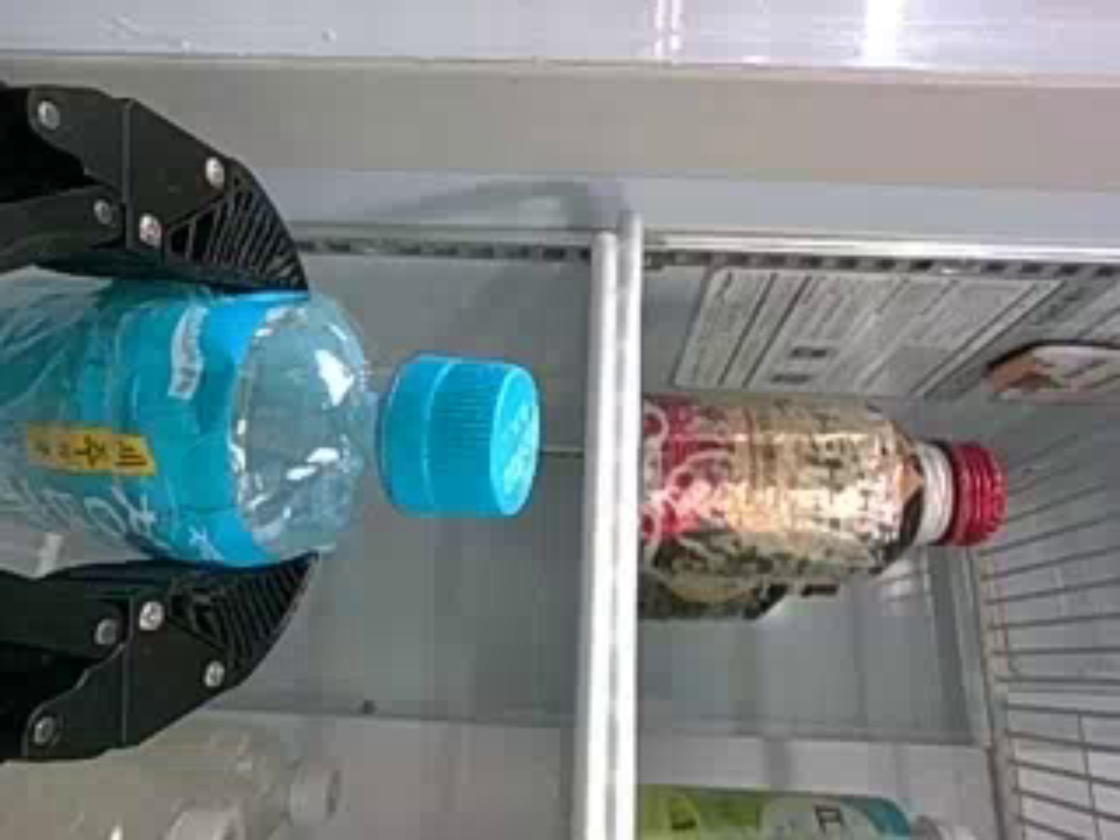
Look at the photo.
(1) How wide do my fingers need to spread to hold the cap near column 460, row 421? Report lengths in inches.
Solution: It's about 1.3 in across.
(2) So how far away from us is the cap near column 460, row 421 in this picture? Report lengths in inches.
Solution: 5.9 in, roughly.
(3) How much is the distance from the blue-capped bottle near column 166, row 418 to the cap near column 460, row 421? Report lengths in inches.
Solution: It's about 2.2 in.
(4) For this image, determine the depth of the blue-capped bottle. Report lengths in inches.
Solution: Maybe 5.6 in.
